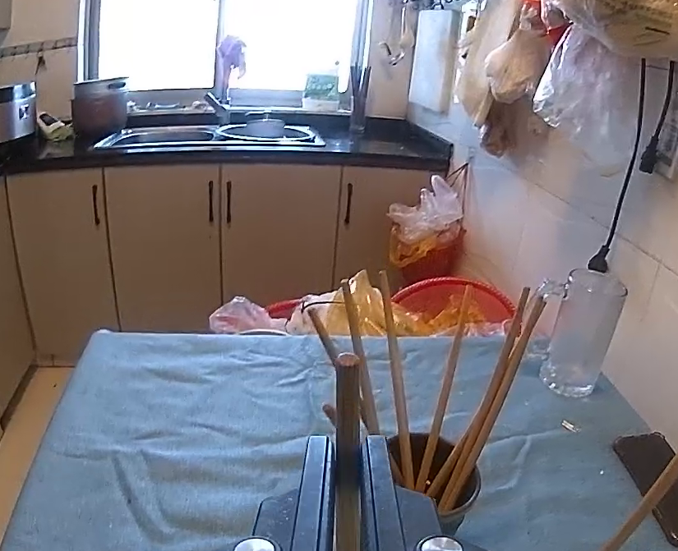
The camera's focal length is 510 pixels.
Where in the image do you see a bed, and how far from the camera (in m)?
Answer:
Not found
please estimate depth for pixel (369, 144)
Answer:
1.64 m
